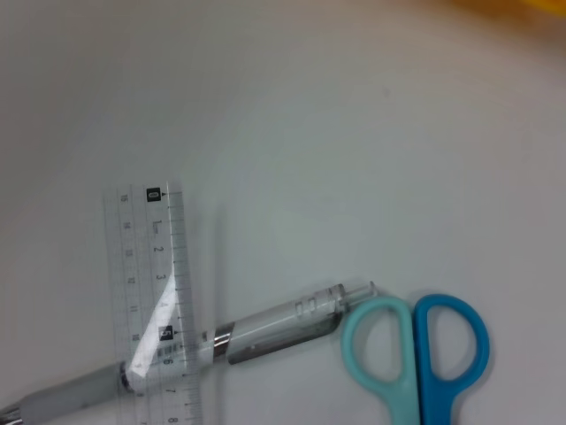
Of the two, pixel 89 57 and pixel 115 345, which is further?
pixel 89 57

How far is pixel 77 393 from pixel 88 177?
0.084m

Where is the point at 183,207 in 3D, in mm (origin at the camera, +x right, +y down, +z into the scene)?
(-39, -2, 200)

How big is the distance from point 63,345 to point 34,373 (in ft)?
0.047

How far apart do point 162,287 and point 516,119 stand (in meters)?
0.153

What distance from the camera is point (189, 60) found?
230mm

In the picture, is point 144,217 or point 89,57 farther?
point 89,57

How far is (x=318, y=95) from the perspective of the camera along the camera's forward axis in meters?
0.223

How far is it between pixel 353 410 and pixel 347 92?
0.125 metres

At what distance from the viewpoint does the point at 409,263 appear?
0.206 metres

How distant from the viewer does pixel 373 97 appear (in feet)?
0.728

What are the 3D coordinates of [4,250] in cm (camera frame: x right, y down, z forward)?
(-11.3, 1.5, 21.6)

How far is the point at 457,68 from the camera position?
0.223 metres

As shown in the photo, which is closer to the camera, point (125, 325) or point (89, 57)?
point (125, 325)

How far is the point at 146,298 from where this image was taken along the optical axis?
0.637ft

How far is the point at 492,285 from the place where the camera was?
0.203 metres

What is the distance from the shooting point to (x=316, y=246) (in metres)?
0.209
